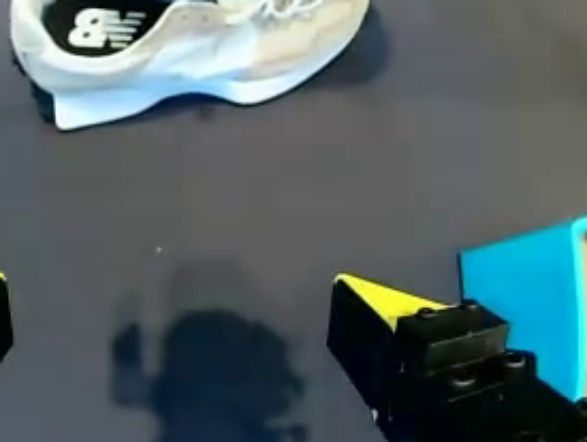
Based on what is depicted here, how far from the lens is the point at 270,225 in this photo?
13.59 inches

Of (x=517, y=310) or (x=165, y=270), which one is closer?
(x=165, y=270)

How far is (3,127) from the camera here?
315 millimetres

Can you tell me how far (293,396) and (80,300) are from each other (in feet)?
0.584

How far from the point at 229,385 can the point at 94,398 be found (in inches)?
4.01

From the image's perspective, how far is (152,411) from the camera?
311mm

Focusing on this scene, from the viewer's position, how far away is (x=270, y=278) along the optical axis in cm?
34.0

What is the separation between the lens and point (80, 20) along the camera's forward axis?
0.266 metres

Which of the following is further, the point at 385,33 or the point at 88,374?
the point at 385,33

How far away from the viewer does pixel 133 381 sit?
31.1 centimetres

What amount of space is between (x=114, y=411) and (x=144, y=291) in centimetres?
9.9

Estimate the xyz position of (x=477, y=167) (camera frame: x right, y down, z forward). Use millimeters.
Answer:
(169, -39, 385)

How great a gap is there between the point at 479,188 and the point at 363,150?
0.116 metres

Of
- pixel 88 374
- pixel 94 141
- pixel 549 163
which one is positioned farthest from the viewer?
pixel 549 163

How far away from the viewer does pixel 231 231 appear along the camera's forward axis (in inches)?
13.36

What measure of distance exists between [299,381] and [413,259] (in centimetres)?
12.9

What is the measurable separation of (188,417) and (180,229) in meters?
0.147

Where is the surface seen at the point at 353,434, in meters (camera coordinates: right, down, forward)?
(0.057, 0.173, 0.335)

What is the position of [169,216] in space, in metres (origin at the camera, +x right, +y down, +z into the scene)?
(-0.093, -0.002, 0.332)

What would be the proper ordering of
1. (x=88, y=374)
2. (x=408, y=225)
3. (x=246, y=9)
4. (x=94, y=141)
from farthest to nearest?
(x=408, y=225) > (x=94, y=141) > (x=88, y=374) > (x=246, y=9)

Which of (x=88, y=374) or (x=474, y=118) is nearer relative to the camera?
(x=88, y=374)

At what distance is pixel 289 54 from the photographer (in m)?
0.319

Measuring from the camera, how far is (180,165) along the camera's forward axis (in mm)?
339
